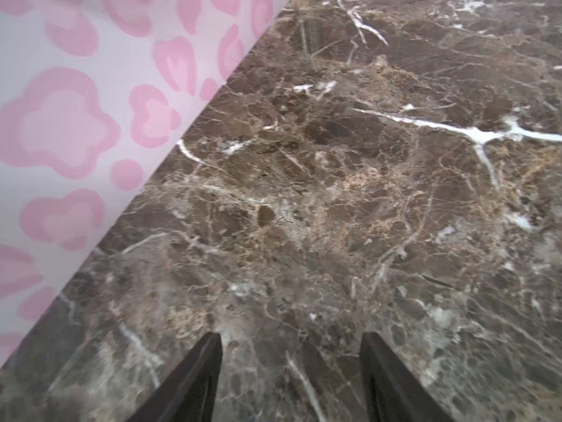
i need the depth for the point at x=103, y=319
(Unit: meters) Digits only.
0.195
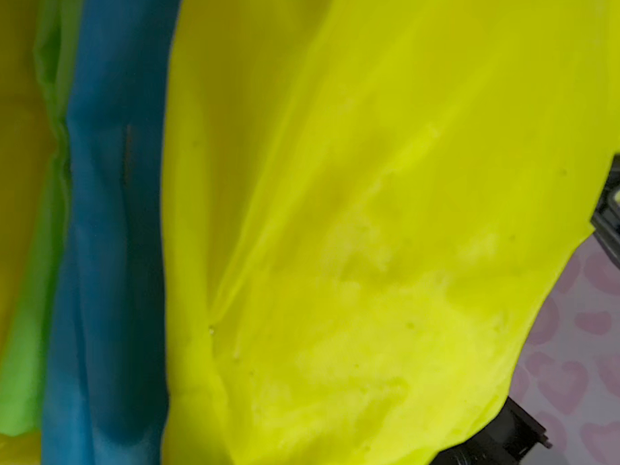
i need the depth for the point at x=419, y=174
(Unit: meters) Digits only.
0.098
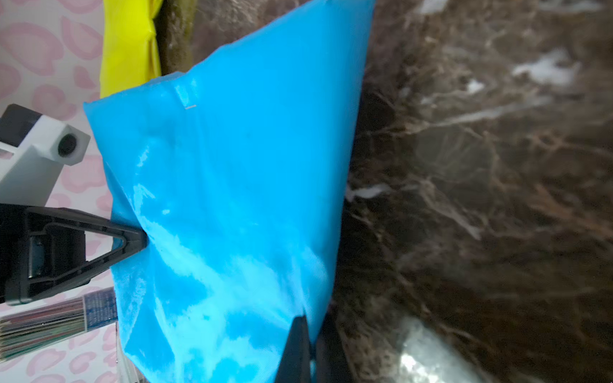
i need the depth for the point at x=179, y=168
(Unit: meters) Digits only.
0.160
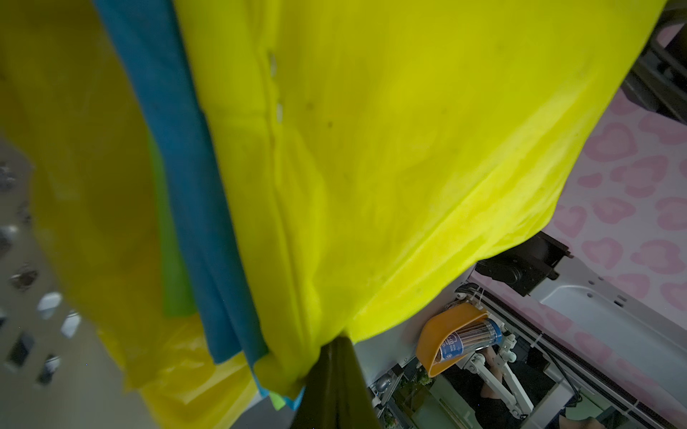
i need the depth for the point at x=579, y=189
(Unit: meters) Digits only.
0.534
